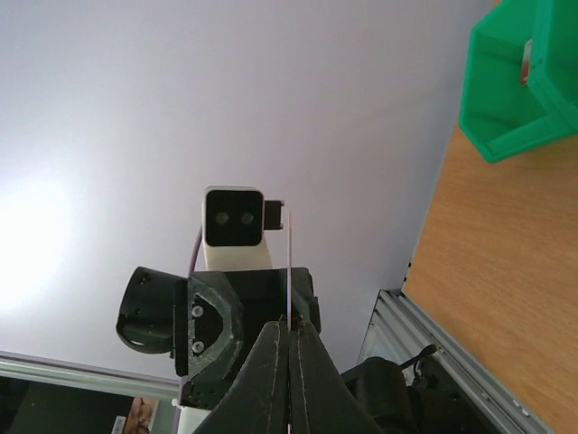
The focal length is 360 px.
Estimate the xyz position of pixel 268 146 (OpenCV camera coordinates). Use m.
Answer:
(-0.033, -0.125, 0.658)

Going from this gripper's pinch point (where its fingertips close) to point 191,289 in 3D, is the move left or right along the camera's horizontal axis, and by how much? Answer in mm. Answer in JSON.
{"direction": "left", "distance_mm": 58}

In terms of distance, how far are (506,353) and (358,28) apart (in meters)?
0.56

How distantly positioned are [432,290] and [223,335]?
1.561ft

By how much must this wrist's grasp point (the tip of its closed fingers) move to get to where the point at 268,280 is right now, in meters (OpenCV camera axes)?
(-0.013, 0.012, 0.152)

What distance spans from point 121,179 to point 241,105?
255 millimetres

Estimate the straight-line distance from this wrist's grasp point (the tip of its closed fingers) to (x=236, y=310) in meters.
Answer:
0.08

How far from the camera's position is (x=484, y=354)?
427 mm

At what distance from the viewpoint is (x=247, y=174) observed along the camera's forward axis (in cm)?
66.4

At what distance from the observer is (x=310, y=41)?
0.63m

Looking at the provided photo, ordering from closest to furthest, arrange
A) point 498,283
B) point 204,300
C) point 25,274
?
point 204,300
point 498,283
point 25,274

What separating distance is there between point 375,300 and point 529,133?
45.7 cm

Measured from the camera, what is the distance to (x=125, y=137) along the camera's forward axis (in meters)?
0.63

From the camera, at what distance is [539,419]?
1.122ft

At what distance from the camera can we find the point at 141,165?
2.096 feet

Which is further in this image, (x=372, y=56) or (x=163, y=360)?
(x=163, y=360)

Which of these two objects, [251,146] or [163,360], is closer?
[251,146]

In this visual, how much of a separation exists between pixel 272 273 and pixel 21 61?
62.2 cm

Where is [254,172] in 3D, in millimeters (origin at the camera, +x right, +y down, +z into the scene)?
(-60, -79, 665)

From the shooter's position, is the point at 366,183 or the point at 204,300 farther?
the point at 366,183

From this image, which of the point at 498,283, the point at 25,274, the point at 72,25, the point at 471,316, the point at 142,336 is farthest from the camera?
the point at 25,274

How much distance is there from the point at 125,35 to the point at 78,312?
518 millimetres

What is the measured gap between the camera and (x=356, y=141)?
671 millimetres

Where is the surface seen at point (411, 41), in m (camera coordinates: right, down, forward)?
(0.229, -0.318, 0.646)

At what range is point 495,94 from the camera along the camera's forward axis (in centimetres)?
45.5

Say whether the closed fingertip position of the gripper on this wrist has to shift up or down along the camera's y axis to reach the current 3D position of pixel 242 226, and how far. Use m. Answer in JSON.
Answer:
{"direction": "up", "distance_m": 0.025}

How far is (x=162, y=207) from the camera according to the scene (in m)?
0.66
